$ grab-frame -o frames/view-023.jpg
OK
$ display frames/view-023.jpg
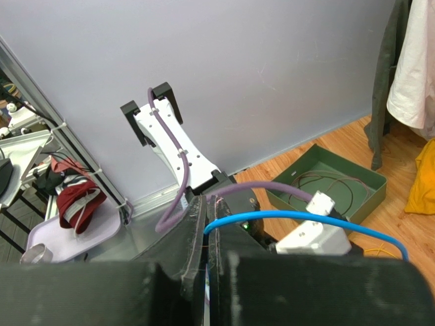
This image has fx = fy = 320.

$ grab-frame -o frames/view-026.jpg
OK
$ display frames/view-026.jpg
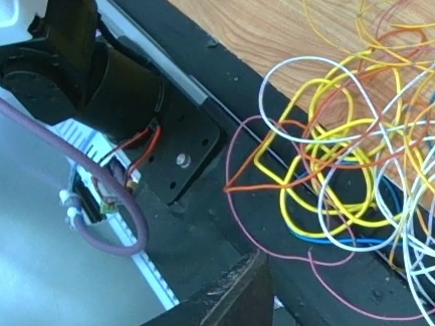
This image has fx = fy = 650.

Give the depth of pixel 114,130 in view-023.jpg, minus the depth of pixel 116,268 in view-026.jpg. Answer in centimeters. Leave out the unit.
28.0
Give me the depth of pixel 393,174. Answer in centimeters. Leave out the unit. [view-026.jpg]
37.6
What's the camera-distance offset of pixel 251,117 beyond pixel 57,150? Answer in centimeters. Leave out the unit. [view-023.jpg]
13.2
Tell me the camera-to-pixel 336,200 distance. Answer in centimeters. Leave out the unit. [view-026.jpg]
36.0
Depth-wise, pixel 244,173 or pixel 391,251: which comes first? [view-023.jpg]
pixel 391,251
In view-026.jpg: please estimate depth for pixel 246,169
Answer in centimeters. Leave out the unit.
46.5
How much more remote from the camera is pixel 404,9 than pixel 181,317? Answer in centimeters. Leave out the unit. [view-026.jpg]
31.3
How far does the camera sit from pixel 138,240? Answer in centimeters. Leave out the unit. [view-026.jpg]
50.0
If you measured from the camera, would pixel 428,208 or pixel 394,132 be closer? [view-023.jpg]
pixel 428,208
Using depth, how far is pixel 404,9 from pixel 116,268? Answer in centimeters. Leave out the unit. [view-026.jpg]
29.0
